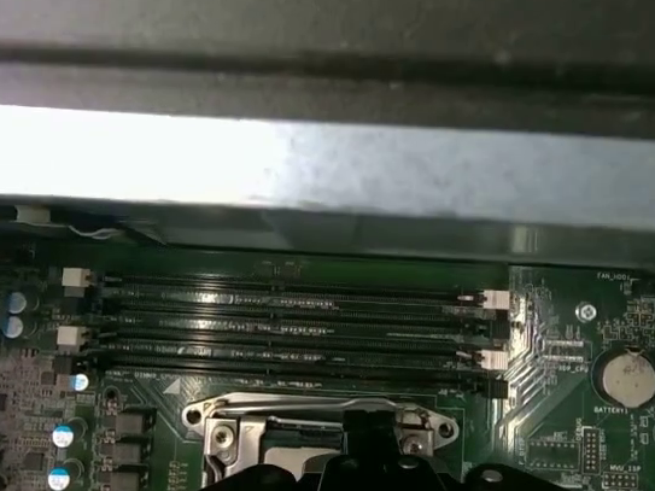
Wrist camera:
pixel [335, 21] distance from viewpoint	3.4 cm
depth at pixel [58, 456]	17.7 cm
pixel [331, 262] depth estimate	18.2 cm
